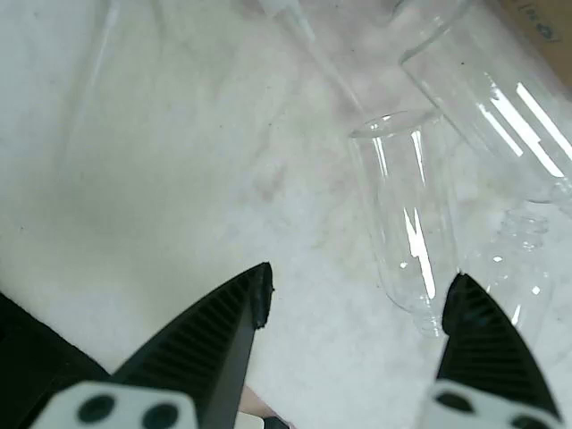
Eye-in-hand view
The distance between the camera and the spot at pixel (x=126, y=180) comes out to 21.4 cm.
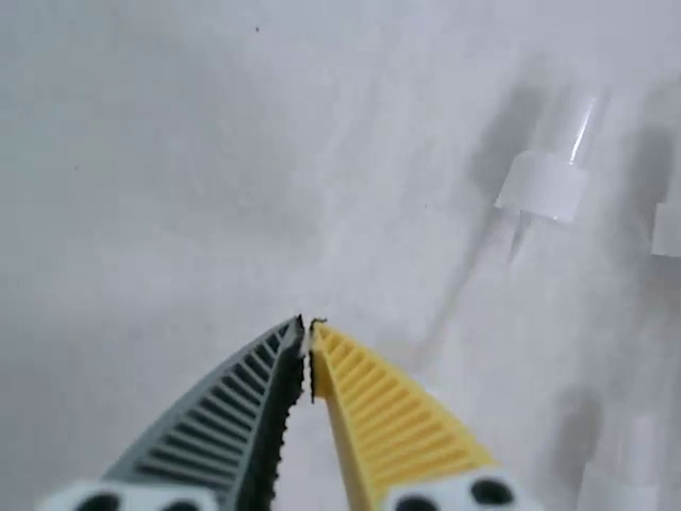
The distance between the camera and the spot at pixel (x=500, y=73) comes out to 15.5 cm.
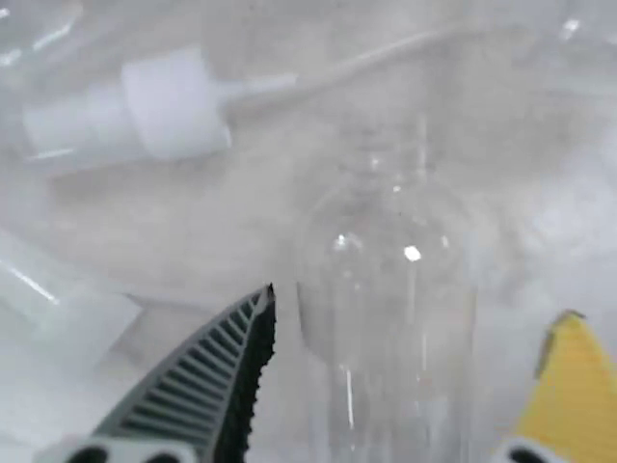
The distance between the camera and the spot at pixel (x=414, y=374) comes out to 12.8 cm.
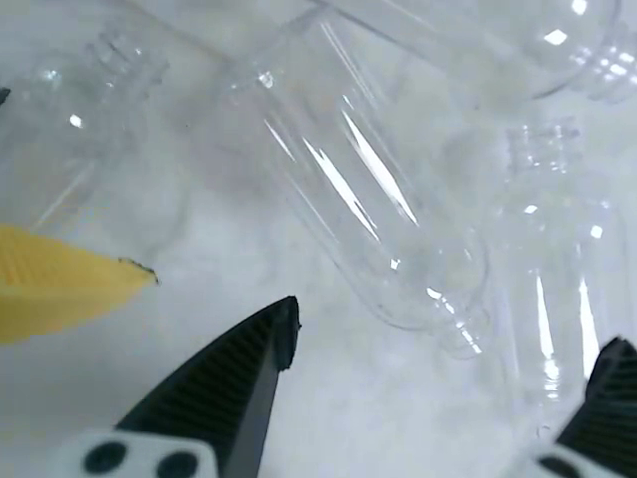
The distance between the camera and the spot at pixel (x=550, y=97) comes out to 15.5 cm.
